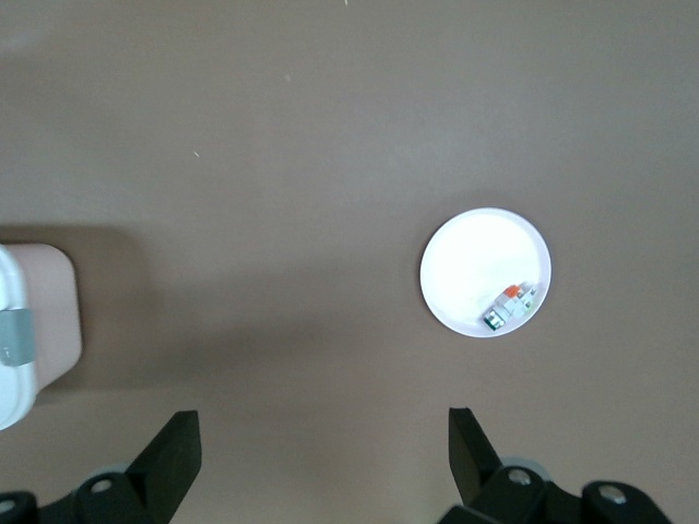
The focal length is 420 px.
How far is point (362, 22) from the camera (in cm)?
57.4
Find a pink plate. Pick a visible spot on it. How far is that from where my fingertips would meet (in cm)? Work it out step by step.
Where the fingertips would meet: at (324, 417), depth ≈ 16.4 cm
Pink plate: at (469, 262), depth ≈ 60.8 cm
Forward = object depth - fingertip depth = 60.8 - 16.4 = 44.4 cm
Right of the fingertips ≈ 17.9 cm
Down from the fingertips ≈ -6.2 cm
Total distance = √(forward² + right² + down²) = √(44.4² + 17.9² + (-6.2)²) = 48.3 cm
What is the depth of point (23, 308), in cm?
48.7
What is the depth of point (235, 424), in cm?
65.5
